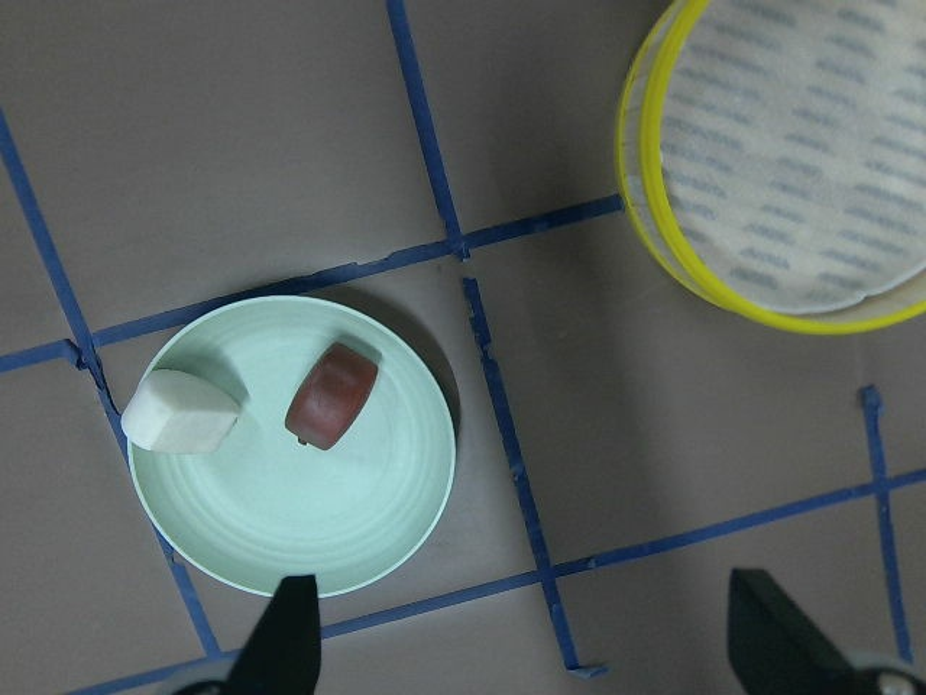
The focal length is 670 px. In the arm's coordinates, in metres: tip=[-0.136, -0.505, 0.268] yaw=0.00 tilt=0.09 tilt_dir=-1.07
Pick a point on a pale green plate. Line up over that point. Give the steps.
Pale green plate: pixel (262, 510)
Spot straight below the gripper: (471, 359)
Offset right in the picture ≈ -0.139 m
Offset up in the picture ≈ -0.097 m
Picture right, in the arm's axes = (cos(yaw), sin(yaw)) = (cos(0.00), sin(0.00)) = (1.000, 0.000)
Picture up, in the arm's axes = (-sin(yaw), cos(yaw)) = (0.000, 1.000)
Move = offset right * picture right + offset up * picture up = -0.139 * (1.000, 0.000) + (-0.097) * (0.000, 1.000) = (-0.139, -0.097) m
Goal = tip + move = (-0.136, -0.505) + (-0.139, -0.097) = (-0.275, -0.602) m
Distance to move = sqrt((-0.139)^2 + (-0.097)^2) = 0.169 m
Lined up to begin with (within 0.02 m)? 0.169 >= 0.02, so no
